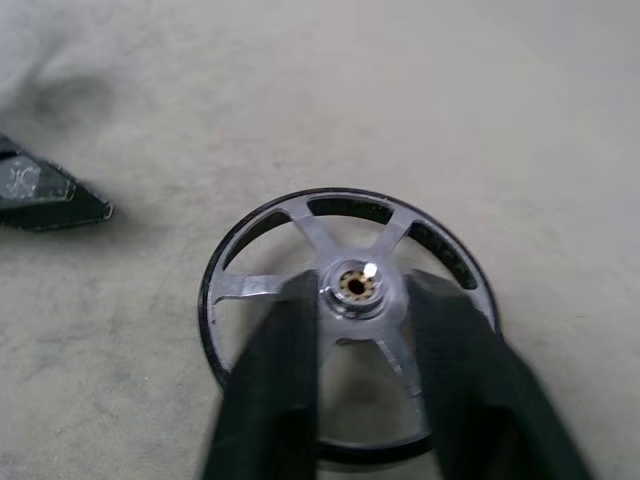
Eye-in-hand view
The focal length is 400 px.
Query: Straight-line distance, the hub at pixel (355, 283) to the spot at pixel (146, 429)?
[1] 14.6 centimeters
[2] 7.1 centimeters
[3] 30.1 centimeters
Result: 2
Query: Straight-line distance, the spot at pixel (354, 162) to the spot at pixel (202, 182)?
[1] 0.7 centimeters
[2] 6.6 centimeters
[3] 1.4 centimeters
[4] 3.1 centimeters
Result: 2
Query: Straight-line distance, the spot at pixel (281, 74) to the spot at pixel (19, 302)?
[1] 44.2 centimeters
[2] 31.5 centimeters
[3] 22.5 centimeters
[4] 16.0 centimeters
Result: 4
